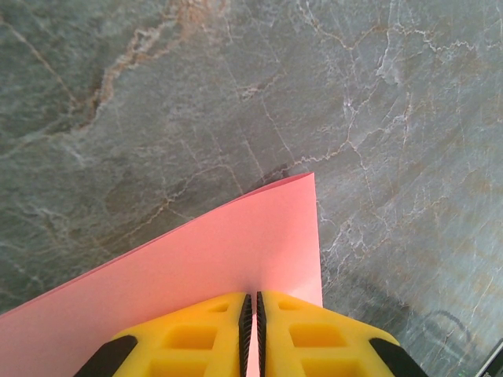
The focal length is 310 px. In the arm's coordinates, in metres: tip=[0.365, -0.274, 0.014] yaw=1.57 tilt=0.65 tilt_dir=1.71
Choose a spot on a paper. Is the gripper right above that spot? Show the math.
Paper: pixel (252, 245)
Where the gripper would land: (250, 302)
Offset right in the image ≈ 0.001 m
Offset up in the image ≈ 0.020 m
Image right, in the arm's axes = (cos(yaw), sin(yaw)) = (cos(1.57), sin(1.57)) = (0.001, 1.000)
Image up, in the arm's axes = (-sin(yaw), cos(yaw)) = (-1.000, 0.001)
Move = offset right · image right + offset up · image up = 0.001 · (0.001, 1.000) + 0.020 · (-1.000, 0.001) = (-0.020, 0.001) m
New position = tip + move = (0.365, -0.274) + (-0.020, 0.001) = (0.345, -0.273) m
Distance to move = √((-0.020)² + 0.001²) = 0.02002 m
Lined up (within 0.02 m)? 0.02002 ≥ 0.02, so no
